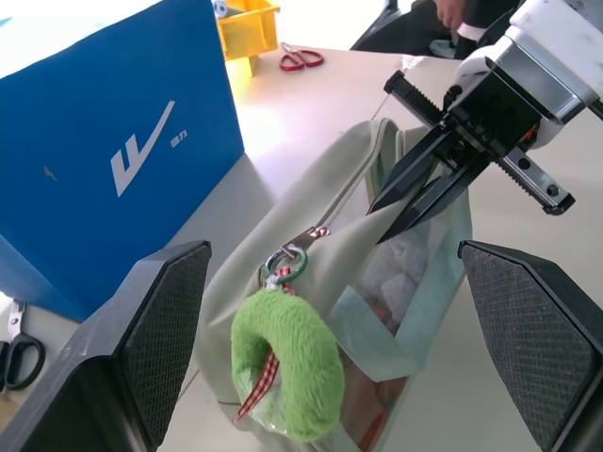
closest between the green plush keychain at (287, 363) and the spot at (490, 62): The green plush keychain at (287, 363)
the spot at (41, 289) vs the spot at (570, 390) nearer: The spot at (570, 390)
viewer distance to the spot at (312, 305): 15.6 centimetres
the spot at (523, 133)/the spot at (49, 24) closer to camera: The spot at (523, 133)
viewer distance to the spot at (511, 52): 17.1 centimetres
point-to-point distance the spot at (523, 133)–the green plush keychain at (287, 363): 16.1 centimetres
true distance the spot at (570, 390) to the spot at (41, 289): 39.7 centimetres
